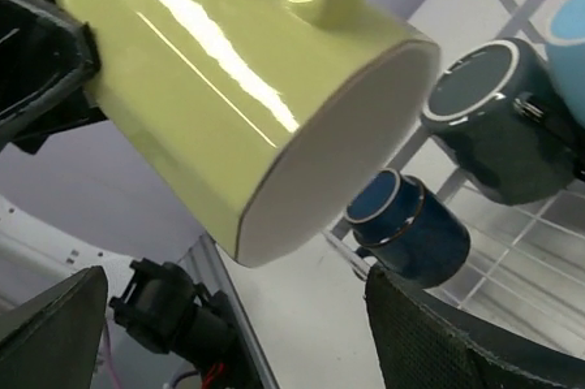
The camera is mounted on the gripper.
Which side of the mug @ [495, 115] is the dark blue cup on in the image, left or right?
left
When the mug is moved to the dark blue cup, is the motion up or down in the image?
down
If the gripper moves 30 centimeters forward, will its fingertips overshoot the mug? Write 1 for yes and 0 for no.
1
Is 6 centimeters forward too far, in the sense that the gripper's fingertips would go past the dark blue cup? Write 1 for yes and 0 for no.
0
